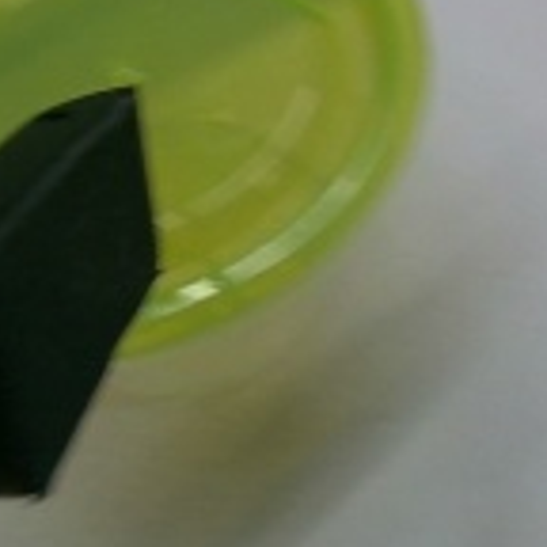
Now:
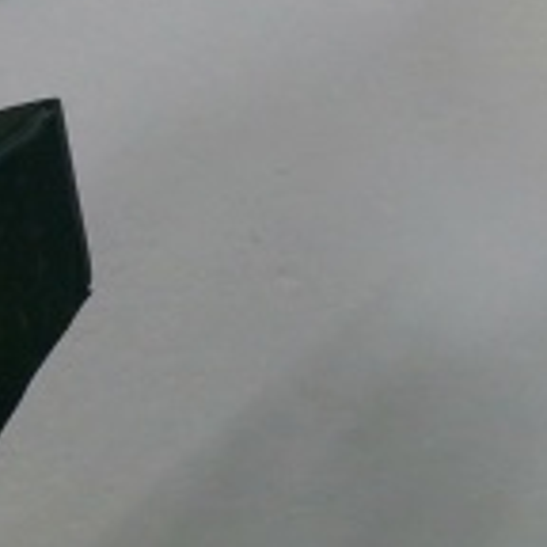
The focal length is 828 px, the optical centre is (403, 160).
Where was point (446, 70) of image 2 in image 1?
[523, 235]
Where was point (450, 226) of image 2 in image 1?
[530, 385]
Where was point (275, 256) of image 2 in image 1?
[379, 407]
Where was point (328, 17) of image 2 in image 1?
[418, 177]
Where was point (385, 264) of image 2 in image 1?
[475, 419]
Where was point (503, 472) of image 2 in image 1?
out of view
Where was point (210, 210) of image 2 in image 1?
[321, 360]
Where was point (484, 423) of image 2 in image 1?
out of view
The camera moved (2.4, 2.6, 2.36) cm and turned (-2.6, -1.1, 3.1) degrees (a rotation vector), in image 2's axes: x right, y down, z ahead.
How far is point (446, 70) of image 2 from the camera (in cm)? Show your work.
Match in image 1: (523, 235)
Lens distortion: small
Corrected for the turn = (523, 235) rotated by (2.6, 1.1, -3.1) degrees = (542, 190)
Disparity in y = 190 - 70 = 120 px
Pixels from centre = 190 - 160 = 30 px
Depth = (focal length × move down - pixels from centre × move ahead) / disparity = (828 × 2.6 - 30 × 2.36) / 120 = (2152.8 - 70.8) / 120 = 2082 / 120 = 17.4 cm
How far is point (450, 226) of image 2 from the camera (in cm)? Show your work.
Match in image 1: (530, 385)
Lens distortion: small
Corrected for the turn = (530, 385) rotated by (2.6, 1.1, -3.1) degrees = (556, 338)
Disparity in y = 338 - 226 = 112 px
Pixels from centre = 338 - 160 = 178 px
Depth = (focal length × move down - pixels from centre × move ahead) / disparity = (828 × 2.6 - 178 × 2.36) / 112 = (2152.8 - 420.08) / 112 = 1732.72 / 112 = 15.5 cm
